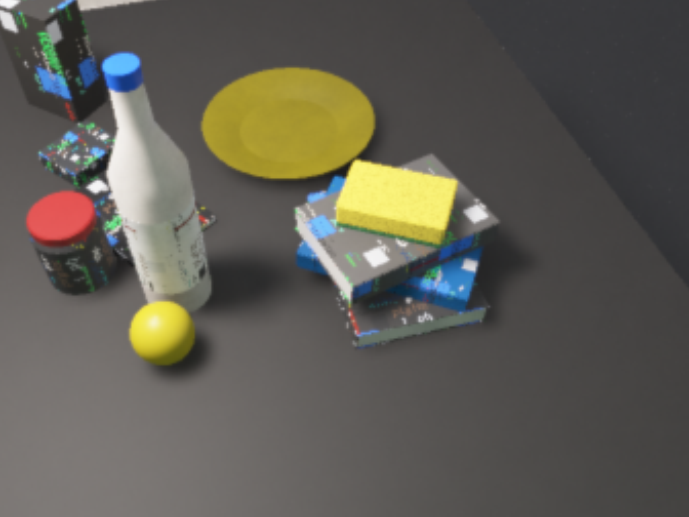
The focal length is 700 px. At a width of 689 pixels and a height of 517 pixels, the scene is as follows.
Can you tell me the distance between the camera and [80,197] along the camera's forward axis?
0.748 m

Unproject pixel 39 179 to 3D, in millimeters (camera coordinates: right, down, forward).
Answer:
(-406, -106, 906)

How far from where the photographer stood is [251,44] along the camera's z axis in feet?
3.658

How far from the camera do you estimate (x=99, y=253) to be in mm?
756

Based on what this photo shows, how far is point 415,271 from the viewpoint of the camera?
746 millimetres

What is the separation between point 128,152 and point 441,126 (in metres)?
0.510

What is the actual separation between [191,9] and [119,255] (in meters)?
0.552

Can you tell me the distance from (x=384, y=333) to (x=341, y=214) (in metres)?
0.134

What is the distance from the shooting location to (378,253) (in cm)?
73.2

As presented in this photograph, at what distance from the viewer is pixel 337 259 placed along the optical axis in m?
0.725

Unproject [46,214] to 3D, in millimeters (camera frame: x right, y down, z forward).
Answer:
(-322, -48, 731)

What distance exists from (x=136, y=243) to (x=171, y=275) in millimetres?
54

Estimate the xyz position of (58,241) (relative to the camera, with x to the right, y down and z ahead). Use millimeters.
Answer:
(-300, -19, 711)

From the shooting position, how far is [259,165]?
0.916 meters

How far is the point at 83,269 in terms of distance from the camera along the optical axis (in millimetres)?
750

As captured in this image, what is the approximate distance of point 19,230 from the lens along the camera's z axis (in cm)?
84.6
